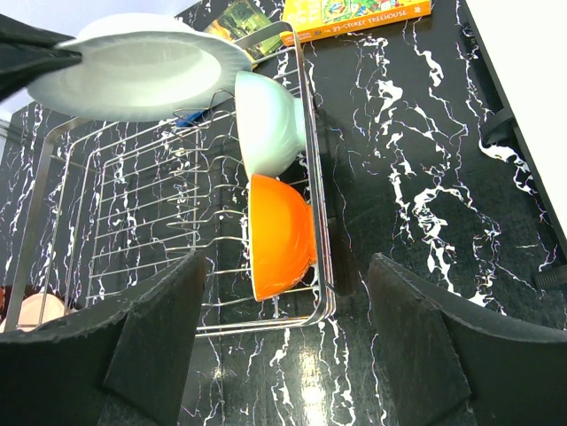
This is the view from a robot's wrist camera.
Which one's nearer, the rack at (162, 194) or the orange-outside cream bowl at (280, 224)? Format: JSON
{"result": "orange-outside cream bowl"}
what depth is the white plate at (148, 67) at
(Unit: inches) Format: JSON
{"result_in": 13}
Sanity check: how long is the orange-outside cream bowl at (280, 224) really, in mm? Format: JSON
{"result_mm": 96}
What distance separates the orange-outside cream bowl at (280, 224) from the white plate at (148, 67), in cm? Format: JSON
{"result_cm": 21}
